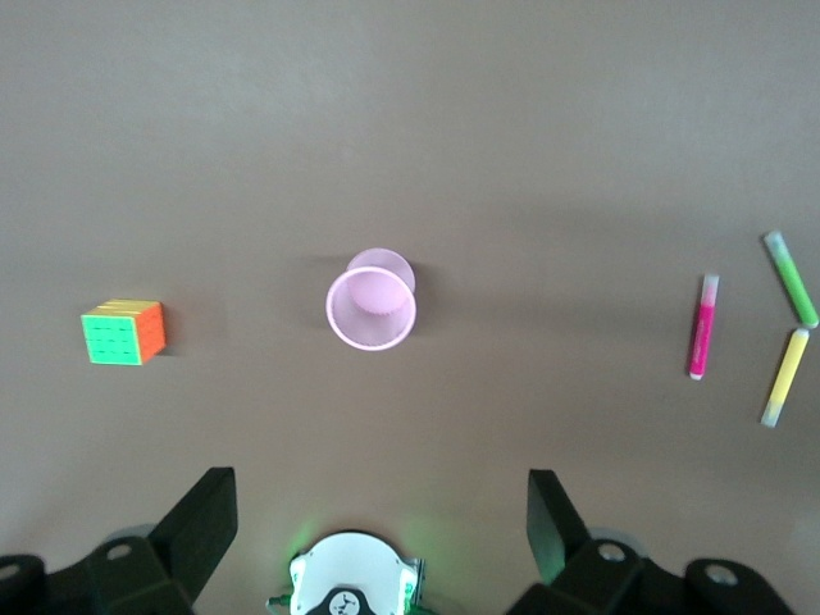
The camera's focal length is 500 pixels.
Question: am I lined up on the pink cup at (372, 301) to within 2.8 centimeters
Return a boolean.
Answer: false

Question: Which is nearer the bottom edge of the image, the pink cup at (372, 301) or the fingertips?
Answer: The fingertips are closer to the bottom edge than the pink cup at (372, 301).

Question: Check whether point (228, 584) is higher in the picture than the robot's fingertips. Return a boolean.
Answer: False.

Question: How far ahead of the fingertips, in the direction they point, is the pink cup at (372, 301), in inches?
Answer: 17.0 inches from the fingertips.

